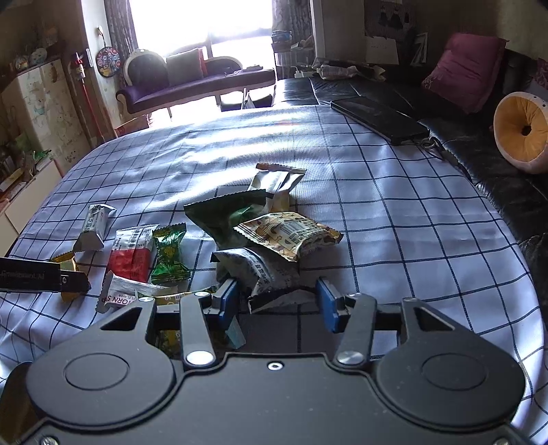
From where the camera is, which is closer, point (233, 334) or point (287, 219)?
point (233, 334)

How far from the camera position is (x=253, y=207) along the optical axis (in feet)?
0.67

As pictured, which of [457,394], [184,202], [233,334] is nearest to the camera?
[457,394]

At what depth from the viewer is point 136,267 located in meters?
0.19

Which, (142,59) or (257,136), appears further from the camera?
(142,59)

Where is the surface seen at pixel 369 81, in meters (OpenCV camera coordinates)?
(0.625, -0.966, 1.484)

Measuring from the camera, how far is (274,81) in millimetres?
2335

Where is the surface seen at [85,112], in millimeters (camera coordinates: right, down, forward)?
(-2014, -1156, 1932)

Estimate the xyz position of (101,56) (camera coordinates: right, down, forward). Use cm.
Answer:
(-182.1, -170.7, 174.3)

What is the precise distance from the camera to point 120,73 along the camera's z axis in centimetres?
209.9

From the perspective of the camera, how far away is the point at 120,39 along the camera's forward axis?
190.7 centimetres

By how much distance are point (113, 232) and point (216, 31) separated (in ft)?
9.90

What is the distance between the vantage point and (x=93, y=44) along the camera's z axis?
62.12 inches

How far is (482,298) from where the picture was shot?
144mm

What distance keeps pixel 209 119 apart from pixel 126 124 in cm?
63.5

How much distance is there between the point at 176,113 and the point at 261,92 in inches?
46.03

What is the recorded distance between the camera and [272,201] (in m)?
0.23

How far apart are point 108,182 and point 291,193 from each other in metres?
0.28

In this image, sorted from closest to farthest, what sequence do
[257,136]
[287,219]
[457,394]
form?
1. [457,394]
2. [287,219]
3. [257,136]

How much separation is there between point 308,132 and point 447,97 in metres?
1.54

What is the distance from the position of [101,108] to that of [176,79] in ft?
2.90

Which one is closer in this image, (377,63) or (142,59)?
(377,63)

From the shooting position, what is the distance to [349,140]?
1.042 ft
